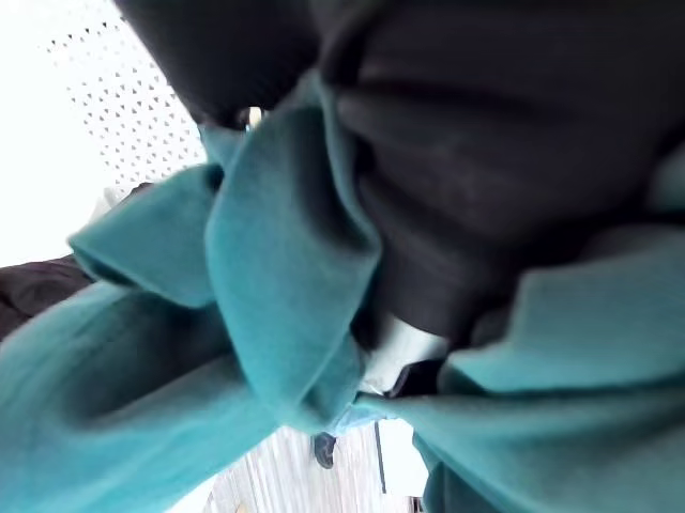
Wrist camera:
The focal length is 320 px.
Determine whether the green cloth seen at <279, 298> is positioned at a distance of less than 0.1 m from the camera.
Yep
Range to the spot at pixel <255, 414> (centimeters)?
About 9.0 cm
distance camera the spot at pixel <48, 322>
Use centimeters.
About 9.0 cm
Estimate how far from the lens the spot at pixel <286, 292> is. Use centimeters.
About 7.7 cm
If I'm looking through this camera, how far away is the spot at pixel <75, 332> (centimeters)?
About 8.5 cm
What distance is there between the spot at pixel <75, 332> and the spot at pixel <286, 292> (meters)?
About 0.059 m
